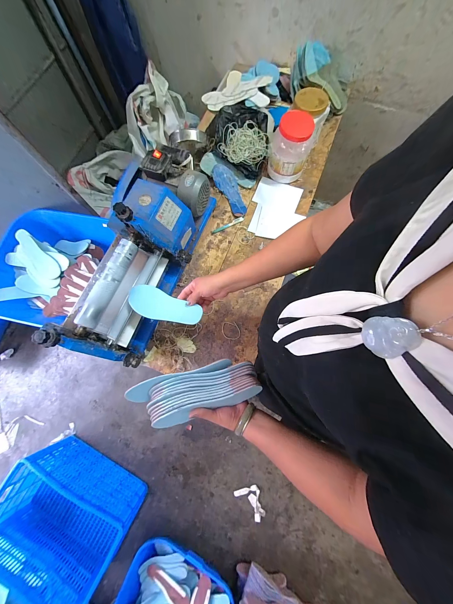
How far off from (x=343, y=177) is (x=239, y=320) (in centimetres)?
132.4

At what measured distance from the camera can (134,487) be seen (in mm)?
1109

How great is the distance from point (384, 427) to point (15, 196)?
141.0cm

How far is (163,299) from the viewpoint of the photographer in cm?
55.3

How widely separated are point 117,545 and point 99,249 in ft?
5.24

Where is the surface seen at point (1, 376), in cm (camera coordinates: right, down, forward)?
(-149.6, 49.2, 136.7)

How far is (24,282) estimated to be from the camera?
931 millimetres

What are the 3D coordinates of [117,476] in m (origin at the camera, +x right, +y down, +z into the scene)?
(-0.595, 0.953, 1.123)

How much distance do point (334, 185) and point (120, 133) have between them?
150.5 centimetres

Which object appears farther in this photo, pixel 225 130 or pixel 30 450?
pixel 30 450

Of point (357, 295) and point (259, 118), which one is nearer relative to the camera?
point (357, 295)

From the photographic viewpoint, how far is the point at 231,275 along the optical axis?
468 millimetres

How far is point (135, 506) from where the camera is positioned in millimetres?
1014

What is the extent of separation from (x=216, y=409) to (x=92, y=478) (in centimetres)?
112.9

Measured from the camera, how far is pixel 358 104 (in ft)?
3.31

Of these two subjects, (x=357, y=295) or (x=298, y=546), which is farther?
(x=298, y=546)

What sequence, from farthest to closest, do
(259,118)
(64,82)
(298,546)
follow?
(64,82), (298,546), (259,118)

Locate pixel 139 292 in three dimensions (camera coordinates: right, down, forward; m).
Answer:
(-0.243, -0.028, 0.573)

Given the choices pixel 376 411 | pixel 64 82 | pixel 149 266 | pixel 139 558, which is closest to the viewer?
pixel 376 411

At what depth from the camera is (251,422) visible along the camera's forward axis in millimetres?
420

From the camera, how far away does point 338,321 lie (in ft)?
0.64

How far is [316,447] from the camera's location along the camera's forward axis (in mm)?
349

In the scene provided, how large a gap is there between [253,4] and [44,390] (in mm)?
2250
